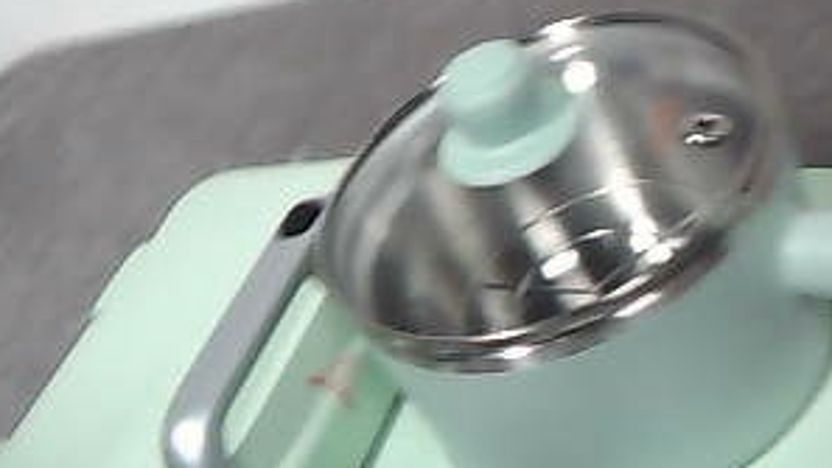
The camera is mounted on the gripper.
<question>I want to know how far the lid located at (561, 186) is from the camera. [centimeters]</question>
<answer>39.7 centimeters</answer>
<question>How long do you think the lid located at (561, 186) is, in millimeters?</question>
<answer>149 millimeters</answer>
